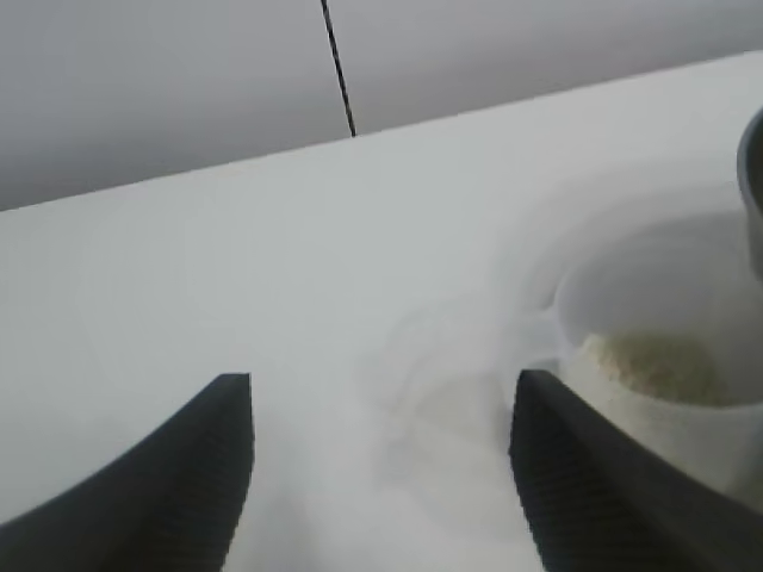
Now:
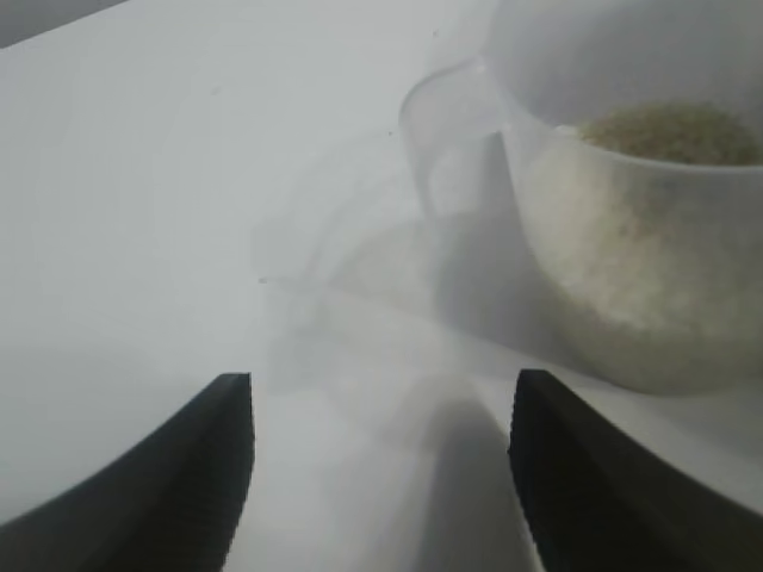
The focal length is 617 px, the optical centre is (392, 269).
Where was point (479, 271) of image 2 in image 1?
hidden
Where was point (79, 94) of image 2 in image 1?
[225, 231]
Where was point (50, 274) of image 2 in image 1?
[202, 372]
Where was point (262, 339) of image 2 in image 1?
[363, 446]
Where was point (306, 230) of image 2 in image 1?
[399, 368]
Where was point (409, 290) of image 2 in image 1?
[474, 426]
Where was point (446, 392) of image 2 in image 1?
[498, 506]
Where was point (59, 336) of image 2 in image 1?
hidden
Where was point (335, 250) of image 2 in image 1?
[420, 387]
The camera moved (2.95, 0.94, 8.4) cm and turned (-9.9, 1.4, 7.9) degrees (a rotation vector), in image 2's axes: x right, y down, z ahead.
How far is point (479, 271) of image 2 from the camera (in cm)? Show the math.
Match in image 1: hidden, so can't triangulate
Depth by eye ≈ 19.6 cm
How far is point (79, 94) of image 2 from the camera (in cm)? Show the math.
Match in image 1: (225, 231)
Lens distortion: small
Corrected for the turn = (225, 231) rotated by (9.9, -1.4, -7.9) degrees = (193, 147)
Shift in x = 193 - 79 = 114 px
Pixels from centre = 193 - 392 = -199 px
Depth = (focal length × move right - pixels from centre × move ahead) / shift = (617 × 2.95 - (-199) × 8.4) / 114 = (1820.15 - (-1671.6)) / 114 = 3491.75 / 114 = 30.6 cm
